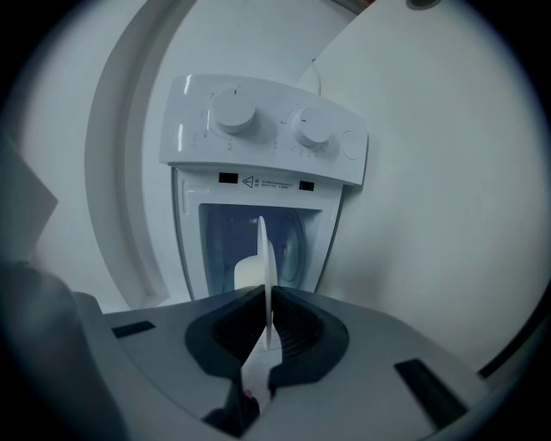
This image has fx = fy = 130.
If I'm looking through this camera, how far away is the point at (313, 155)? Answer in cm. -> 12.8 cm
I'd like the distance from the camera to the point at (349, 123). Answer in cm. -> 12.7 cm
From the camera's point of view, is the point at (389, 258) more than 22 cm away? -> No
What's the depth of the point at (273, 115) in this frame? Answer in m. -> 0.103 m
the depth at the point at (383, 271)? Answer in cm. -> 13.5 cm
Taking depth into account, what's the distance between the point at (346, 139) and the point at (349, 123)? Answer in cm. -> 2.4 cm
